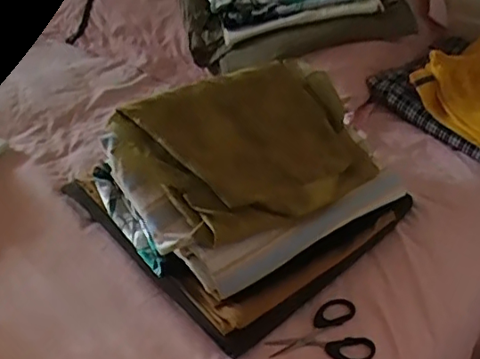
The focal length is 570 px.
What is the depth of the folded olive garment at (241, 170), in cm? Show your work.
Opposite edges: (115, 180), (345, 114)
Physical span ≈ 24.5 cm
Span in the image = √((345 − 115)² + (180 − 114)²) = 239 px
Depth = focal length × physical span / span in the image = 570 × 24.5 / 239 = 58.4 cm
